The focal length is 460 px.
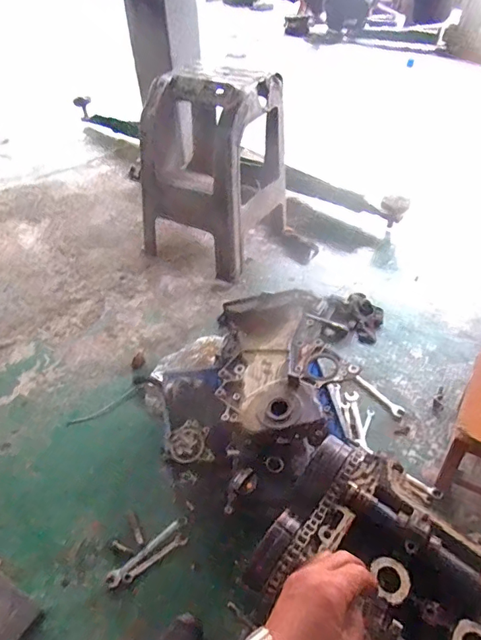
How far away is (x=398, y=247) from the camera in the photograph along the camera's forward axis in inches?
69.98

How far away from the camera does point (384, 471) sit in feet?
1.717

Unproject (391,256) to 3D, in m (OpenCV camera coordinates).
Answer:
(0.576, -0.241, 1.746)

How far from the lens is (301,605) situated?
0.374 metres

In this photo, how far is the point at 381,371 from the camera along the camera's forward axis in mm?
1331

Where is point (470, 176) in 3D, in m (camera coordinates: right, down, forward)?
(0.831, -0.520, 1.659)

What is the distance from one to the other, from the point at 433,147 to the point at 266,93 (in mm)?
698

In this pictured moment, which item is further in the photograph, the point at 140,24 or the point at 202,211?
the point at 140,24

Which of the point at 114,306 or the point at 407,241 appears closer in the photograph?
the point at 114,306

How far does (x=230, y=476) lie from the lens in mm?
964

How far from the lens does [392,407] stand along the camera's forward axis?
1229 millimetres

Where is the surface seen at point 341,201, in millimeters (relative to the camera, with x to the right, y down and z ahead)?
(410, -482, 1861)

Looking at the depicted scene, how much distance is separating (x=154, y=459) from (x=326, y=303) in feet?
2.404

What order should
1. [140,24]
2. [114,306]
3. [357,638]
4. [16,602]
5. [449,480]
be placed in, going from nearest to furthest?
[357,638], [16,602], [449,480], [114,306], [140,24]

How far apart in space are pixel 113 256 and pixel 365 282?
3.130 feet

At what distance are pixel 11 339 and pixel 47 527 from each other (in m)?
0.654

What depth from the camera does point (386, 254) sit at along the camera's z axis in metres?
1.753

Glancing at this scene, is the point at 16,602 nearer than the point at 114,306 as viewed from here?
Yes

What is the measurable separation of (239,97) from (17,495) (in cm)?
123.7

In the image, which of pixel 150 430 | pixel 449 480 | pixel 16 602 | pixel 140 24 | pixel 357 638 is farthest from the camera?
pixel 140 24

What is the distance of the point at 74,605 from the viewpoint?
0.921m

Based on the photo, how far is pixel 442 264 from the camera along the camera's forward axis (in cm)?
169.0

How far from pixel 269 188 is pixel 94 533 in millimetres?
1251
